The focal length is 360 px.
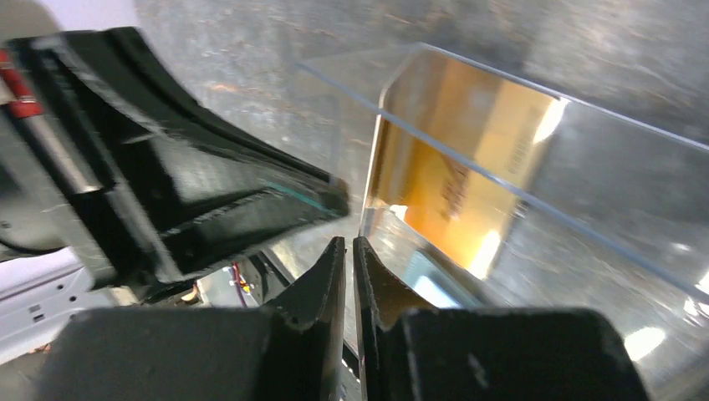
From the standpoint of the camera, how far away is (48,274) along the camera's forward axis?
0.364 m

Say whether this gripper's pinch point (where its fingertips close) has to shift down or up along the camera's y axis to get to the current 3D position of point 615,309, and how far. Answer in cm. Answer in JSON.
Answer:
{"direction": "down", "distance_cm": 2.2}

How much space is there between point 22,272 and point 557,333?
1.546 ft

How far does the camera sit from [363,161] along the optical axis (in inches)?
8.36

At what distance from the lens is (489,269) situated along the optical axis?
167mm

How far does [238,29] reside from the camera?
0.272 m

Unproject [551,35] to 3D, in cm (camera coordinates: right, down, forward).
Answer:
(6.3, -5.3, 11.3)

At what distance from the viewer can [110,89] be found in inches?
4.71

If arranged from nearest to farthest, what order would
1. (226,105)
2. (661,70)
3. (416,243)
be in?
(661,70)
(416,243)
(226,105)

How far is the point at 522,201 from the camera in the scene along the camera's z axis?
0.465 feet

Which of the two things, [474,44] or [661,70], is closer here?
[661,70]

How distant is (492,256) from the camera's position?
0.163 meters

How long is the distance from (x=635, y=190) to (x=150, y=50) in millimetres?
189

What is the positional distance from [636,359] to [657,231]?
2.07 inches

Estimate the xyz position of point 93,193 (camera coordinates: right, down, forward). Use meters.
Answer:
(-0.097, -0.003, 0.134)

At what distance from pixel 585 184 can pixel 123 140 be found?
0.164 metres

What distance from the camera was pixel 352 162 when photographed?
22.1 cm

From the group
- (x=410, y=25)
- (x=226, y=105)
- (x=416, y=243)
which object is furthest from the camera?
(x=226, y=105)

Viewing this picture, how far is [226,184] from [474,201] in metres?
0.106

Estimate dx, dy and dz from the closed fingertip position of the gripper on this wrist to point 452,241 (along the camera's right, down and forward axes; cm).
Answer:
(5.0, 0.3, 2.8)

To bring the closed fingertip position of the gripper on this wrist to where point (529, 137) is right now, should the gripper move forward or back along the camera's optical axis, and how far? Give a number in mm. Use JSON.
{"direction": "back", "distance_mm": 19}

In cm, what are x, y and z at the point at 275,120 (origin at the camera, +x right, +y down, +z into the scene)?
(-6.0, -6.3, 27.9)

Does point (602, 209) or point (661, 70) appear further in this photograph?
point (602, 209)

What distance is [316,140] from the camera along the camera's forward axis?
244 millimetres

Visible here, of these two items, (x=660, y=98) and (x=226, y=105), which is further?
(x=226, y=105)

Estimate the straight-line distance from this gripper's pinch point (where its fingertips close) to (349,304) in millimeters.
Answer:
163

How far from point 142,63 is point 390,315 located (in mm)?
139
